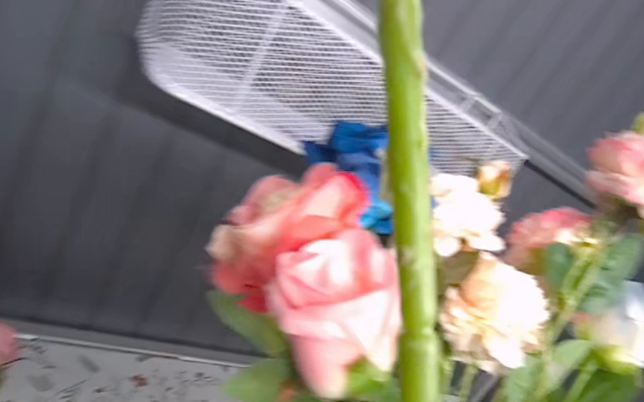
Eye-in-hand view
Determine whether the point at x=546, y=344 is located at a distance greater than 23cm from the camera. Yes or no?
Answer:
Yes
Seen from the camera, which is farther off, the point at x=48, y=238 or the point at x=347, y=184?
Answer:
The point at x=48, y=238
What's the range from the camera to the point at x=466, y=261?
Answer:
Roughly 31.8cm
